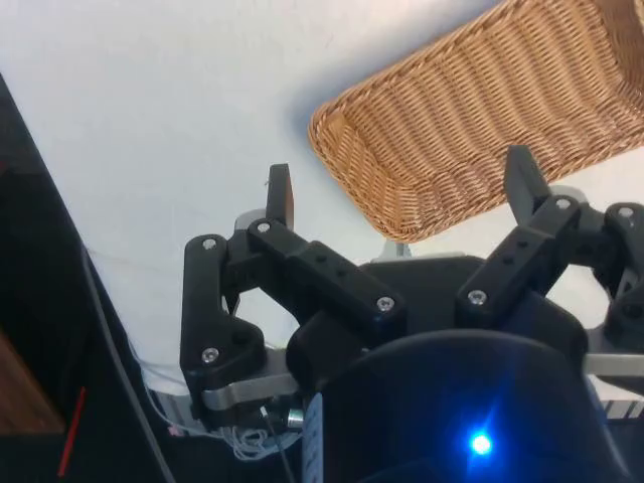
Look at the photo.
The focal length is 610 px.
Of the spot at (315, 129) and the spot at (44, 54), the spot at (315, 129) is higher.
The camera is 0.53 meters above the table.
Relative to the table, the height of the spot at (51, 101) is 0.00 meters.
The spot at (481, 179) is 0.03 meters above the table.
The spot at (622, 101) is 0.02 meters above the table.
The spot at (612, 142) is 0.05 meters above the table.
